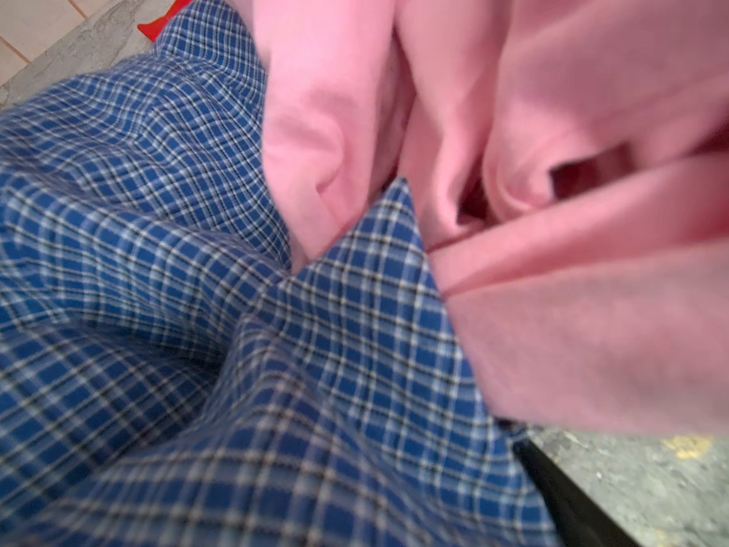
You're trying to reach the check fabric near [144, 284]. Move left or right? Left for the check fabric near [144, 284].
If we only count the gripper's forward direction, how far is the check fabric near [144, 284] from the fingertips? Roughly 10 mm.
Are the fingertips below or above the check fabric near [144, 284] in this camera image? The fingertips appear below the check fabric near [144, 284] in the camera image.
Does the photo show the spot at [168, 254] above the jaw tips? Yes.
